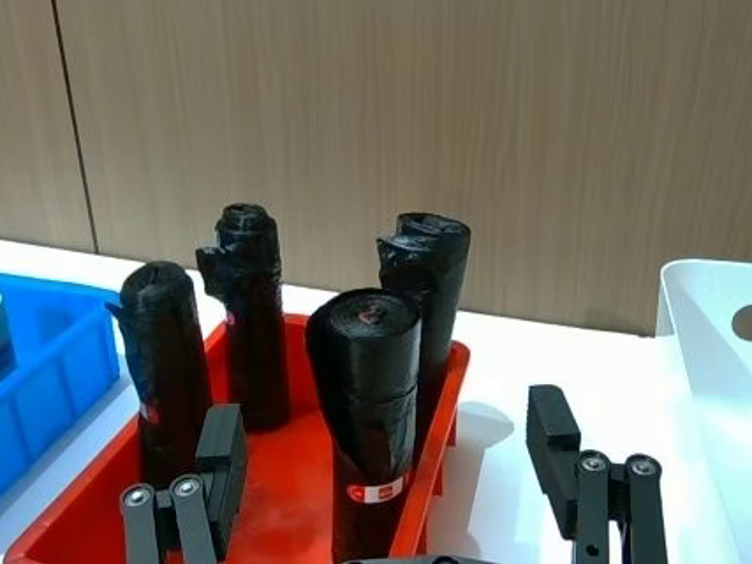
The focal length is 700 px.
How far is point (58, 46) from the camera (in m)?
0.69
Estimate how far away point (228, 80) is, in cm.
64.3
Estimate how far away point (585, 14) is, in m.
0.53
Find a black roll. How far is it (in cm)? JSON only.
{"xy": [238, 268], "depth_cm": 44.1}
